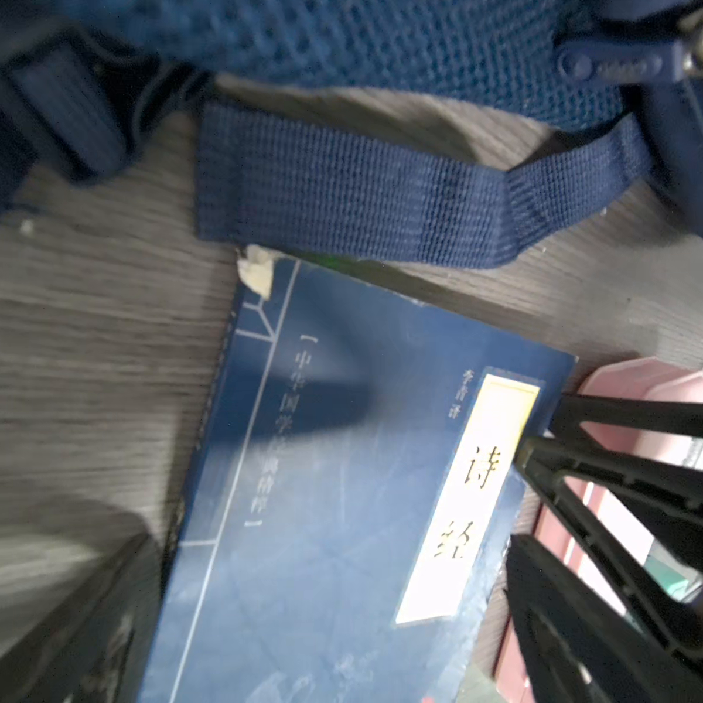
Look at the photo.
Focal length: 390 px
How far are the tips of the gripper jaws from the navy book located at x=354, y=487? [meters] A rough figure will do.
0.02 m
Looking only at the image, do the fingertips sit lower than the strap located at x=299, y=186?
yes
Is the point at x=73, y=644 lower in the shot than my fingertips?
yes
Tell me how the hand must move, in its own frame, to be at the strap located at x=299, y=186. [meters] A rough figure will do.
0.00 m to the left, 0.08 m up and 0.03 m forward
